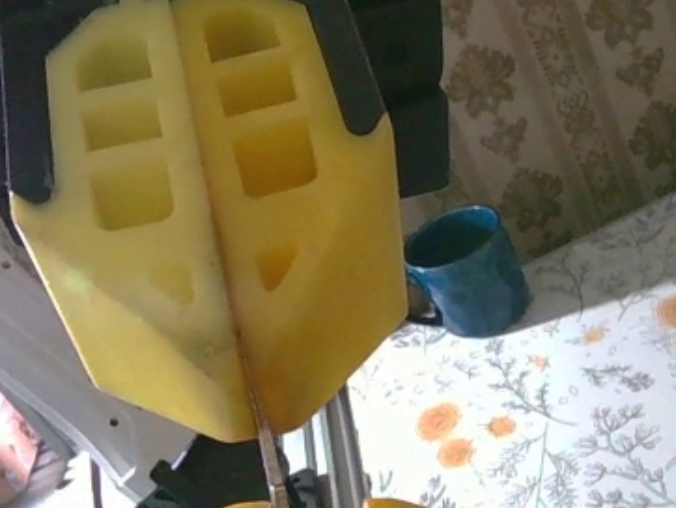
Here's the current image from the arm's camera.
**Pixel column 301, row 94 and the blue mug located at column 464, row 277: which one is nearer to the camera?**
It's pixel column 301, row 94.

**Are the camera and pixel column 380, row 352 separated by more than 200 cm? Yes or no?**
no

